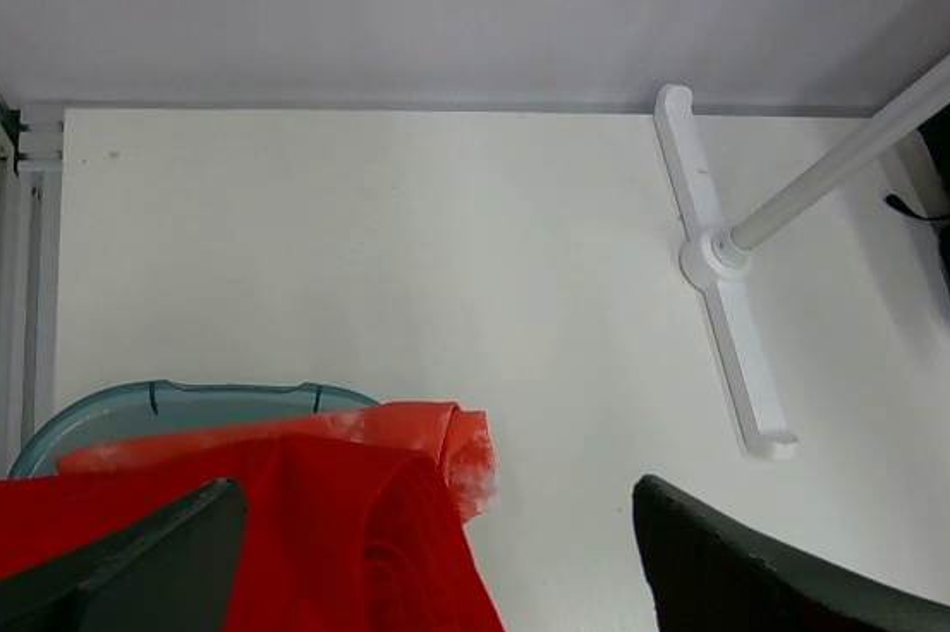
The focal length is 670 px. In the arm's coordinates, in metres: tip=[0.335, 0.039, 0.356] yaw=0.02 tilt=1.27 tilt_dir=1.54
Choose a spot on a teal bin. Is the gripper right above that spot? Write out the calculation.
Teal bin: pixel (146, 407)
Where the gripper would land: (370, 608)
Gap right in the picture ≈ -0.139 m
Gap up in the picture ≈ 0.116 m
Picture right, in the arm's axes = (cos(yaw), sin(yaw)) = (cos(0.02), sin(0.02)) = (1.000, 0.020)
Picture up, in the arm's axes = (-sin(yaw), cos(yaw)) = (-0.020, 1.000)
Move = gap right * picture right + gap up * picture up = -0.139 * (1.000, 0.020) + 0.116 * (-0.020, 1.000) = (-0.141, 0.113) m
New position = tip + move = (0.335, 0.039) + (-0.141, 0.113) = (0.194, 0.152) m
Length of the move = sqrt((-0.141)^2 + 0.113^2) = 0.181 m
Lined up (within 0.02 m)? 0.181 >= 0.02, so no
